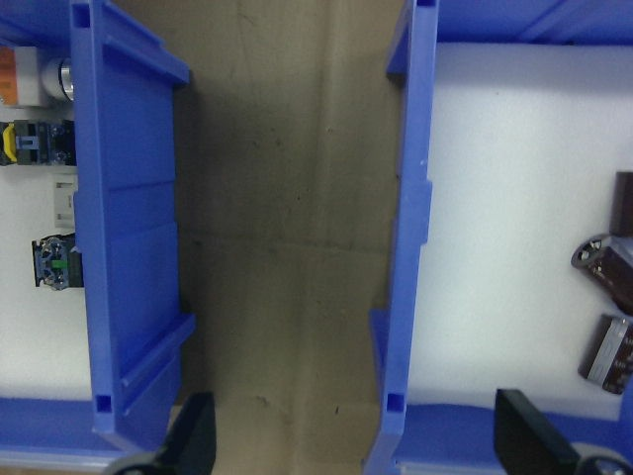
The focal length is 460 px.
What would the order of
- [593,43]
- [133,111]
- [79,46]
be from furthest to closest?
[593,43]
[133,111]
[79,46]

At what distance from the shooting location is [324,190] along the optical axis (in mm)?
350

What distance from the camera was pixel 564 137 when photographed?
0.324m

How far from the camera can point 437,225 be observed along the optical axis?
34.0cm

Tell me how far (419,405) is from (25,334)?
31.5 centimetres

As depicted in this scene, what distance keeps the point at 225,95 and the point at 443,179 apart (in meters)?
0.174

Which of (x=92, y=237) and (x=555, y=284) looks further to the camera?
(x=555, y=284)

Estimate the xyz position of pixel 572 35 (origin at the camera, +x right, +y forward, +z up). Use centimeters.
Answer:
(15.9, 28.8, 12.8)

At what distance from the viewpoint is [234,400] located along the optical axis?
14.94 inches

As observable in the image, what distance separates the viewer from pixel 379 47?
332mm

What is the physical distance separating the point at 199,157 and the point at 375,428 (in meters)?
0.259

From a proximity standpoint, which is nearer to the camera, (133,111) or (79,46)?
(79,46)

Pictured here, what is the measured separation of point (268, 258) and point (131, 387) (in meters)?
0.139

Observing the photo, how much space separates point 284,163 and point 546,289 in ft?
0.722

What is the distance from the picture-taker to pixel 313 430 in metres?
0.380

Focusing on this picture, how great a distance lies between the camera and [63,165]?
33.3 centimetres

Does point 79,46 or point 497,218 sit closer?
point 79,46

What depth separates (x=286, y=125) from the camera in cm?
34.4

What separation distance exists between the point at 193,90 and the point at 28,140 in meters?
0.116

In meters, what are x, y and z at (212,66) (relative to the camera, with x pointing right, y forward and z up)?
(-0.080, 0.339, 0.126)

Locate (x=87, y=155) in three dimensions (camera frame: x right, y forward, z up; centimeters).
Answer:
(-11.3, 22.2, 3.9)

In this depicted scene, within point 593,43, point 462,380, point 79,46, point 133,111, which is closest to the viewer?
point 79,46

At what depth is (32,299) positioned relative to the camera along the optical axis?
0.352 m
